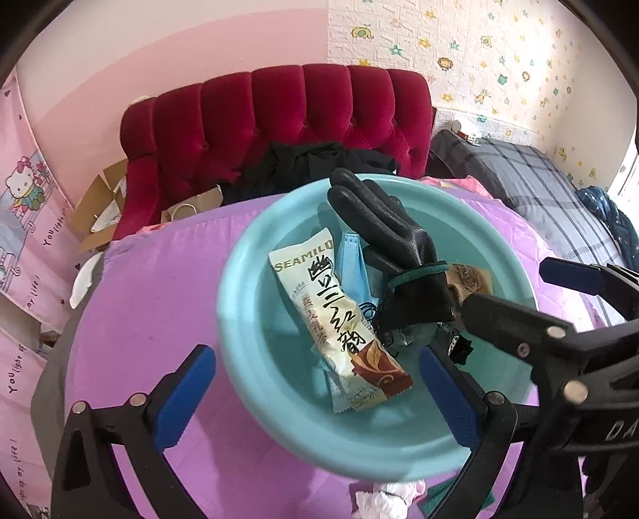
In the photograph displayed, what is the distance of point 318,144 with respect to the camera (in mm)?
677

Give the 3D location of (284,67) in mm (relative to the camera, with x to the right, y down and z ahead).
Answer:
(-109, -754, 645)

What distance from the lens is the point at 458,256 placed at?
0.236 meters

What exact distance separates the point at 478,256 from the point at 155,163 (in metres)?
0.976

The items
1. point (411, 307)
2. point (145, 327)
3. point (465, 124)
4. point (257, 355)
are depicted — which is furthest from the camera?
point (465, 124)

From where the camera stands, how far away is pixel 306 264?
19.7 cm

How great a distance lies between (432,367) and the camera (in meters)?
0.094

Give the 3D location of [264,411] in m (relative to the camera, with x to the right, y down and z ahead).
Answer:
(-0.029, 0.076, 0.122)

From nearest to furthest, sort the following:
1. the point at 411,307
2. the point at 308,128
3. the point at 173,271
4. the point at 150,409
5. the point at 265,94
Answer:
the point at 150,409
the point at 411,307
the point at 173,271
the point at 265,94
the point at 308,128

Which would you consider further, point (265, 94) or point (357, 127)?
point (357, 127)

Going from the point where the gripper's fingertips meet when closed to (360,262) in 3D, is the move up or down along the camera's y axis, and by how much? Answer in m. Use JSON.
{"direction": "up", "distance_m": 0.047}

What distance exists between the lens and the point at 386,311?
20.2 centimetres

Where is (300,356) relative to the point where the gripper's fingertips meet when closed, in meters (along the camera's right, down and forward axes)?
(-0.013, 0.041, 0.095)

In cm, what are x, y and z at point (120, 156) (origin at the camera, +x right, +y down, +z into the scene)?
(-89.0, -55.0, 75.7)

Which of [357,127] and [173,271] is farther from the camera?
[357,127]

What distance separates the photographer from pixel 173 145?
0.680 meters

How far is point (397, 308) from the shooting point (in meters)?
0.192

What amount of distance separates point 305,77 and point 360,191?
31.51 inches

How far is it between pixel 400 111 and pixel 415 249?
905 mm

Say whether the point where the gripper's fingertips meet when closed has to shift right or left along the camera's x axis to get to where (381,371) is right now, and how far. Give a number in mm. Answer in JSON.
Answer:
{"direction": "right", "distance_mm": 51}

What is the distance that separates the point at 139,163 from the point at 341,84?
796mm

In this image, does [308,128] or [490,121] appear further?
[490,121]

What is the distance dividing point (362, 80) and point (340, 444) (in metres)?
1.021

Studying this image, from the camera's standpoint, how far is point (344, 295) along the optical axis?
0.616 feet

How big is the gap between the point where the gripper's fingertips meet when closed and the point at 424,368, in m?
0.060

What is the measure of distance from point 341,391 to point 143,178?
92.9 cm

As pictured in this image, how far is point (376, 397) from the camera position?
0.592 ft
